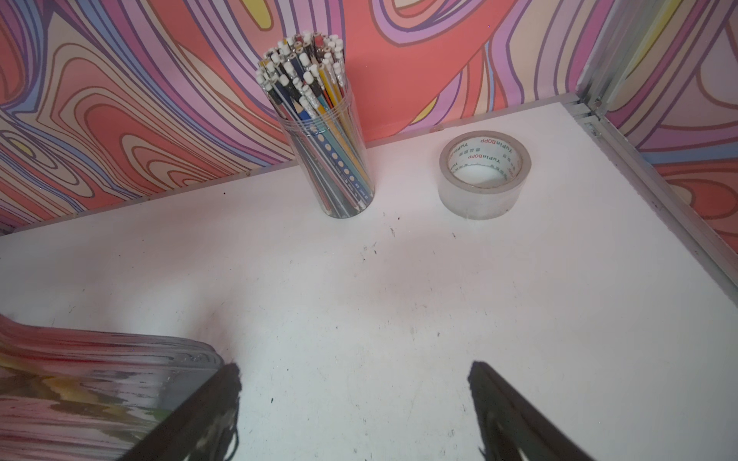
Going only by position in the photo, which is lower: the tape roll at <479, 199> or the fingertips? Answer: the fingertips
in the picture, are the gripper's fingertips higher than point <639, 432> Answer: yes
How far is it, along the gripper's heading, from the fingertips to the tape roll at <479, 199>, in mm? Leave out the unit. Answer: 215
